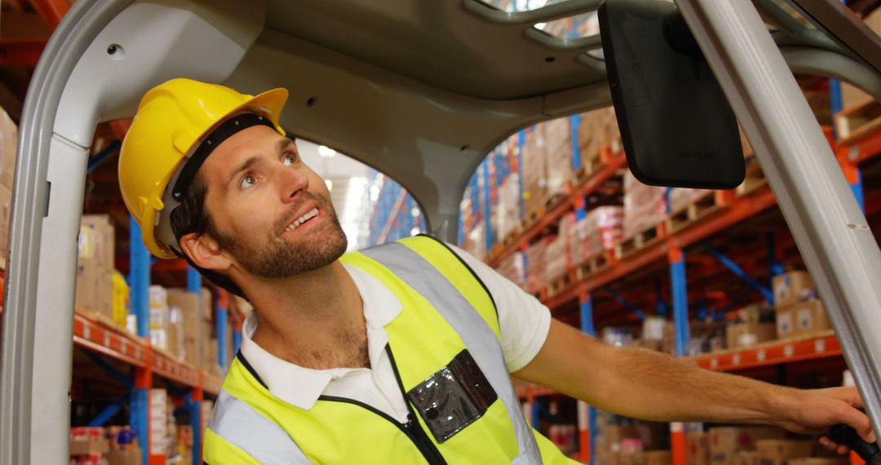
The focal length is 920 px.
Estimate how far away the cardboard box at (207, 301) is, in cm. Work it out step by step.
Edge pixels: (205, 287), (207, 320)
Physical span: about 29.9 cm
Span in the image = sqrt((207 - 205)^2 + (320 - 287)^2) = 33 px
Depth = focal length * physical span / span in the image = 920 * 29.9 / 33 = 833.6 cm
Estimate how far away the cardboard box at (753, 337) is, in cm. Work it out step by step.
Edge pixels: (725, 336), (776, 332)
Physical span: about 30.7 cm
Span in the image = sqrt((776 - 725)^2 + (336 - 332)^2) = 51 px
Depth = focal length * physical span / span in the image = 920 * 30.7 / 51 = 553.8 cm
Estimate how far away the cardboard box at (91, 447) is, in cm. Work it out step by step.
Edge pixels: (69, 448), (108, 446)
Physical span: about 18.0 cm
Span in the image = sqrt((108 - 69)^2 + (448 - 446)^2) = 39 px
Depth = focal length * physical span / span in the image = 920 * 18.0 / 39 = 424.6 cm
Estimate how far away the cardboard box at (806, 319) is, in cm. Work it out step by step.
Edge pixels: (775, 323), (827, 315)
Physical span: about 28.2 cm
Span in the image = sqrt((827 - 775)^2 + (323 - 315)^2) = 53 px
Depth = focal length * physical span / span in the image = 920 * 28.2 / 53 = 489.5 cm
